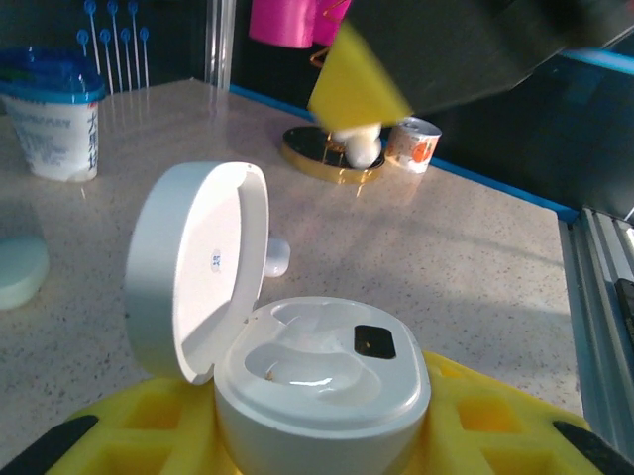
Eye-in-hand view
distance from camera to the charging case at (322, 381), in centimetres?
6.7
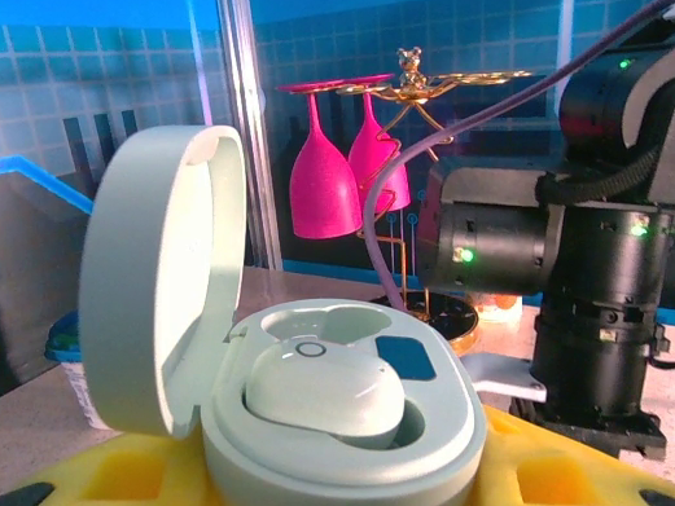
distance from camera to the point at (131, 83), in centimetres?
69.2
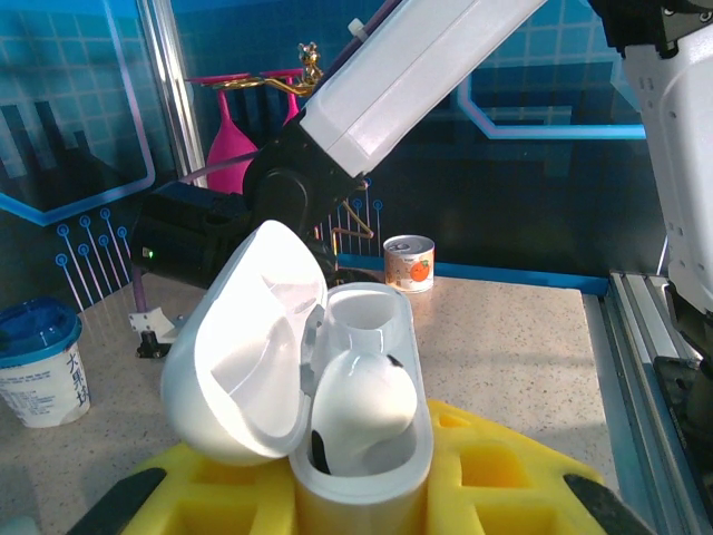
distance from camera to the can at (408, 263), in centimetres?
61.2
